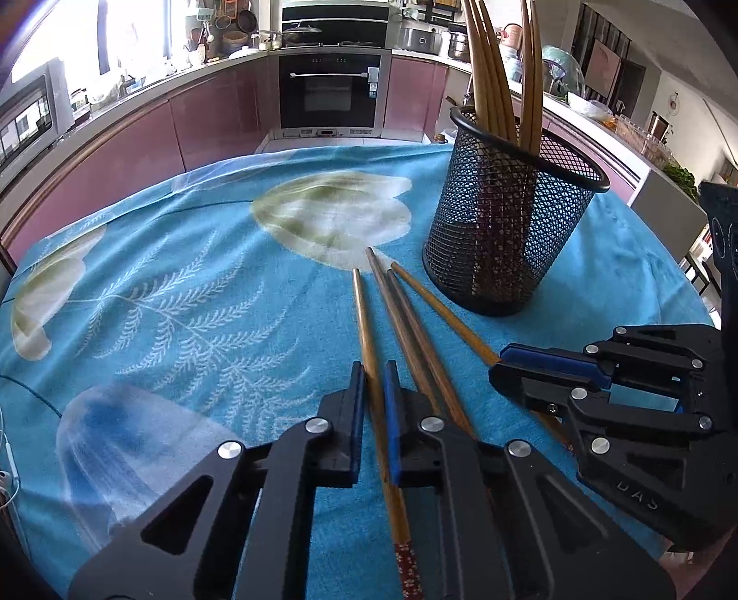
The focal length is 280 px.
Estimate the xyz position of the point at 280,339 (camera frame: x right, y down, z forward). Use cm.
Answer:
(-4.7, 2.1, 13.8)

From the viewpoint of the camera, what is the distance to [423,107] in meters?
1.900

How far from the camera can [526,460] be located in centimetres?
6.0

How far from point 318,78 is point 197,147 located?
132.7 centimetres

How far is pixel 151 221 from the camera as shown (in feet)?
0.590

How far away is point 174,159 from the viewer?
2.348 ft

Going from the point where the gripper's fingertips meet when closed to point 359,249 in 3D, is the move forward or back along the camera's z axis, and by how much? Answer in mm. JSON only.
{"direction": "forward", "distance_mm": 52}

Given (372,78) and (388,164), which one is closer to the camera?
(388,164)

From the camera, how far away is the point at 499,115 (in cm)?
12.8

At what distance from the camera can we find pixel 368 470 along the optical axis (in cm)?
10.3

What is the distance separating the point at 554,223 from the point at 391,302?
95 mm

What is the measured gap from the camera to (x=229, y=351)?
0.425 ft

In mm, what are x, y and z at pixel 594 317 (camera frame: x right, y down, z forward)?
(167, 15, 165)

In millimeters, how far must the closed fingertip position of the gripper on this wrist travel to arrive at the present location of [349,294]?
48

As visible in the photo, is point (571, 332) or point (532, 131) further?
point (571, 332)

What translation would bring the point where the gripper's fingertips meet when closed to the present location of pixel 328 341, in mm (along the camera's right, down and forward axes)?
(-22, -13, 10)

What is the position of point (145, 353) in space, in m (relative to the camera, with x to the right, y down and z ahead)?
(-0.128, 0.031, 0.119)

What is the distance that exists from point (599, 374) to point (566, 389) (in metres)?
0.020

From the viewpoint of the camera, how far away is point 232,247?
173 millimetres

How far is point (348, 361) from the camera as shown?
0.135 metres

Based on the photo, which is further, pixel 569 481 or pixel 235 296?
pixel 235 296

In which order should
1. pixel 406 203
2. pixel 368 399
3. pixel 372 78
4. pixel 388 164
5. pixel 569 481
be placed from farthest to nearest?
pixel 372 78 → pixel 388 164 → pixel 406 203 → pixel 368 399 → pixel 569 481

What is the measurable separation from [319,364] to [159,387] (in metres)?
0.088

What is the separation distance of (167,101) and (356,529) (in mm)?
1090

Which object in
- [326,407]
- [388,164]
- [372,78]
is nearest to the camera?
[326,407]

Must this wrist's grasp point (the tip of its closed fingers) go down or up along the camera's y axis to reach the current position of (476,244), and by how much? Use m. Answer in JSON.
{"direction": "up", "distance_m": 0.061}

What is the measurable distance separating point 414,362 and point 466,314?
1.85 inches
